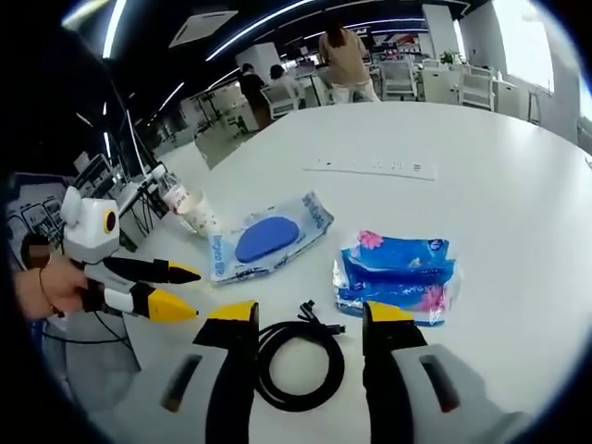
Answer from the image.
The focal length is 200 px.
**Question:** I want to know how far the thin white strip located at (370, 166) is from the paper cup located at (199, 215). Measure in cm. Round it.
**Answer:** About 35 cm.

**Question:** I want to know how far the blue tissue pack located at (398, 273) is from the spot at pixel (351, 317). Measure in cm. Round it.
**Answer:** About 7 cm.

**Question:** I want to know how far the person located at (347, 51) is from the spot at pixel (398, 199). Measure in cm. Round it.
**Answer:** About 205 cm.

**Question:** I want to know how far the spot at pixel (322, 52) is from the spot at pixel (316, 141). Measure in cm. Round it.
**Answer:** About 191 cm.

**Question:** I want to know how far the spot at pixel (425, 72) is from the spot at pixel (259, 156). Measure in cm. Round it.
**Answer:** About 275 cm.

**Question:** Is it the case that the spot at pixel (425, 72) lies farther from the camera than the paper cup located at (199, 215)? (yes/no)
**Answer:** Yes.

